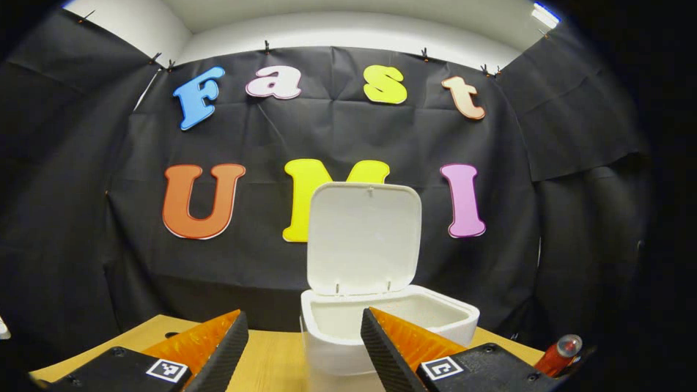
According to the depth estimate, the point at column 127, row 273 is 19.9 inches from the camera.
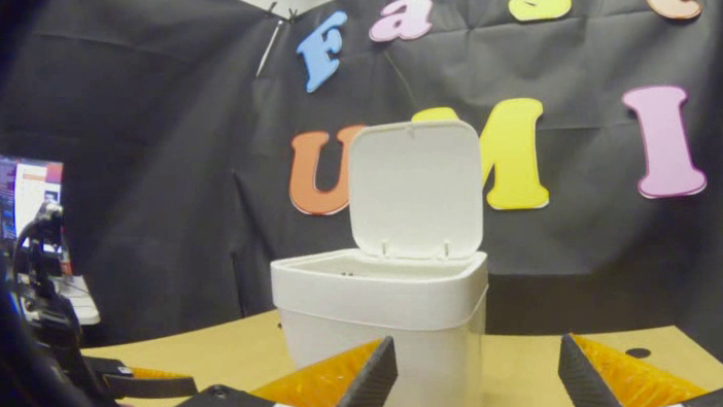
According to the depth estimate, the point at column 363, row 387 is 4.2 inches from the camera.
